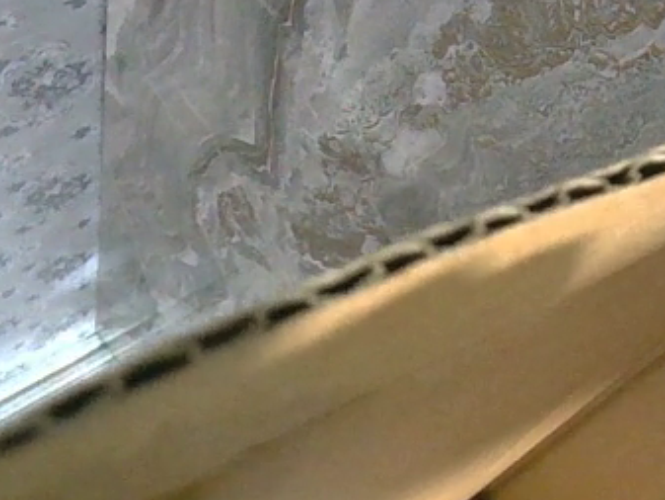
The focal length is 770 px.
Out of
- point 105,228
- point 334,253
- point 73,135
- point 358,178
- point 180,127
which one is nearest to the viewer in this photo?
point 358,178

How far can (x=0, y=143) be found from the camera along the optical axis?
1.604 ft

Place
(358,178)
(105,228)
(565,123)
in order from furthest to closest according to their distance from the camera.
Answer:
(105,228)
(358,178)
(565,123)

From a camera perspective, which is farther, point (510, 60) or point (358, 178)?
point (358, 178)

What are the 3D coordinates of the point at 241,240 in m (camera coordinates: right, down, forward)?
(-0.050, -0.005, 0.448)

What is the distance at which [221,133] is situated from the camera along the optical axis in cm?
40.4

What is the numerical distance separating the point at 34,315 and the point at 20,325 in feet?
0.046

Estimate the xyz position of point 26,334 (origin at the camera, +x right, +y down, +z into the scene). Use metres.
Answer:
(-0.274, 0.078, 0.728)

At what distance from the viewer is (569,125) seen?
227 millimetres

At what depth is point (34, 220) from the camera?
58.1 cm

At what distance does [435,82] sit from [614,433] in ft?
0.466

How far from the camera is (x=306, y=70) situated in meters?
0.321

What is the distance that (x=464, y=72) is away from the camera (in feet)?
0.824

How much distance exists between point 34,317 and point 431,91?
0.543m

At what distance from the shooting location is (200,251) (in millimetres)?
504

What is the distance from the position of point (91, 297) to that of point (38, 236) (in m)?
0.162

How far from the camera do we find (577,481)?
0.984 ft

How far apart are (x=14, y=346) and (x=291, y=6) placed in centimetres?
53.6

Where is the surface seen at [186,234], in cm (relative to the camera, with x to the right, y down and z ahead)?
(-9.1, -0.9, 50.8)

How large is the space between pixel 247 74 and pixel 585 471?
0.226m

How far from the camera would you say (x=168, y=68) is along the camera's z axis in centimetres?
41.8

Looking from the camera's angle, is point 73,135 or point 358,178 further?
point 73,135

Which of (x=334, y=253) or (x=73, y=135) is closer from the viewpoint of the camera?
(x=334, y=253)
